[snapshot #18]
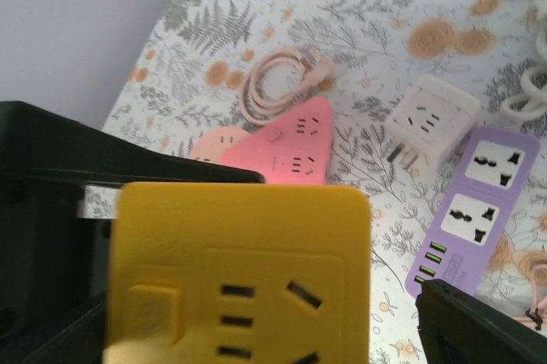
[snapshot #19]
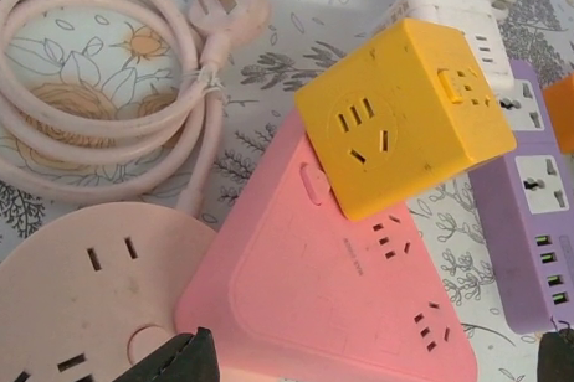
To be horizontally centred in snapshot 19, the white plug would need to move left.
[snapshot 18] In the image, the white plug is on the right.
